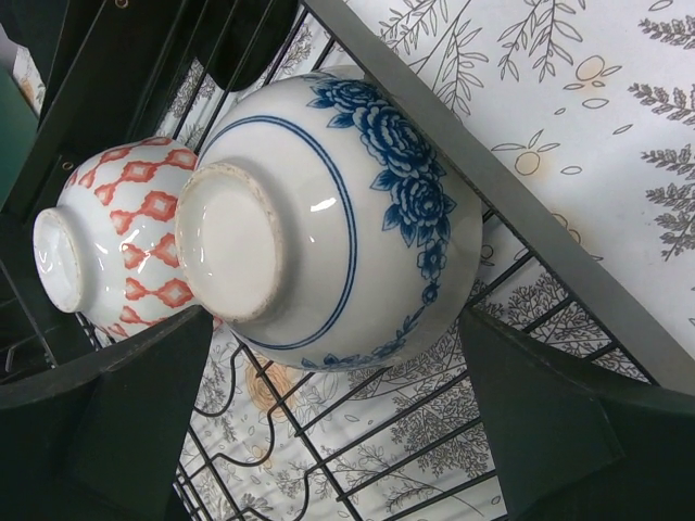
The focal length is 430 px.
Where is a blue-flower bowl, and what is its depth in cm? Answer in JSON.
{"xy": [358, 207], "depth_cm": 11.2}
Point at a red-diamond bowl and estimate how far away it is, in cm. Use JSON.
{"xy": [121, 250], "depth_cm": 18.6}
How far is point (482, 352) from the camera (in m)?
0.13
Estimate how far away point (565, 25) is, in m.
0.14
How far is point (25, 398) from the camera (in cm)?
7.0
